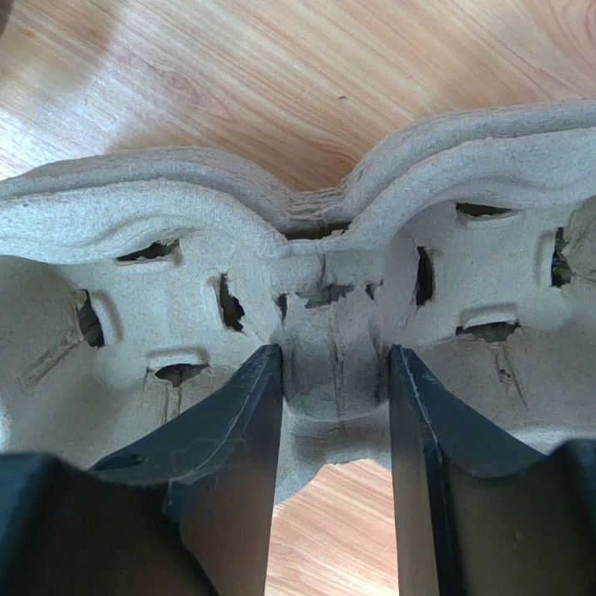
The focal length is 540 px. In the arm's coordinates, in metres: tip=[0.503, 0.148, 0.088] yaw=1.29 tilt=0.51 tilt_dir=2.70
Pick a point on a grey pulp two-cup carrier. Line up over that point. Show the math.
Grey pulp two-cup carrier: pixel (332, 310)
Spot straight below the gripper: (330, 357)
Gap right in the image ≈ 0.000 m
Gap up in the image ≈ 0.020 m
Image right, in the arm's axes = (cos(yaw), sin(yaw)) = (cos(1.29), sin(1.29)) = (0.277, 0.961)
Image up, in the arm's axes = (-sin(yaw), cos(yaw)) = (-0.961, 0.277)
Move = gap right × image right + gap up × image up = 0.000 × (0.277, 0.961) + 0.020 × (-0.961, 0.277) = (-0.019, 0.006) m
Target = tip + move = (0.503, 0.148) + (-0.019, 0.006) = (0.484, 0.154) m
Distance to move = √((-0.019)² + 0.006²) = 0.01992 m
Lined up already (within 0.02 m)? 0.01992 < 0.02, so yes
